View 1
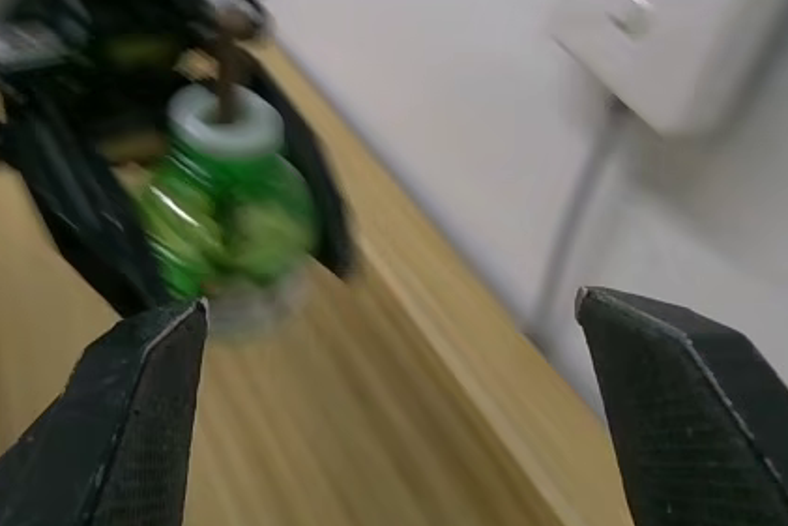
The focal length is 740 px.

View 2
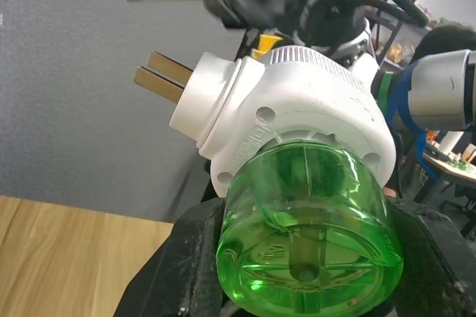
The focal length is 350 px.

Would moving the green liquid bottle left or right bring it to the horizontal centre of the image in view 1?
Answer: right
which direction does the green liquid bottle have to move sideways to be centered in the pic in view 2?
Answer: left
